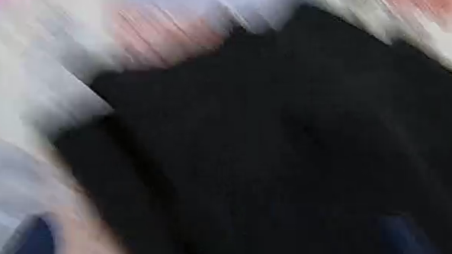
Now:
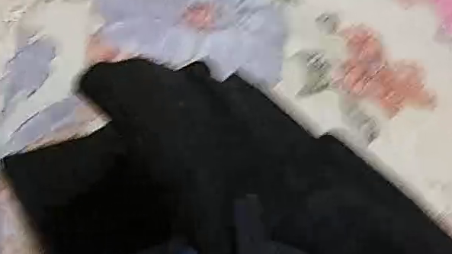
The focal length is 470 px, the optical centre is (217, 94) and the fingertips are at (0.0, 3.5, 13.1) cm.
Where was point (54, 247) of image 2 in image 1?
[103, 204]
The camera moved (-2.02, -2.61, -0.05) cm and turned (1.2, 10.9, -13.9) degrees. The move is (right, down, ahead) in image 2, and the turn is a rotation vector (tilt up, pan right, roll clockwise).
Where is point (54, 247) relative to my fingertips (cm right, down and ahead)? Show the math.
Match in image 1: (103, 204)
Lens distortion: too large to triangulate
Depth ≈ 14.8 cm
Right of the camera ≈ -5.6 cm
Down from the camera ≈ 5.2 cm
From the fingertips = (right, down, depth) − fingertips = (-5.6, 5.2, 14.8) − (0.0, 3.5, 13.1) = (-5.6, 1.7, 1.7) cm
Between the fingers? no
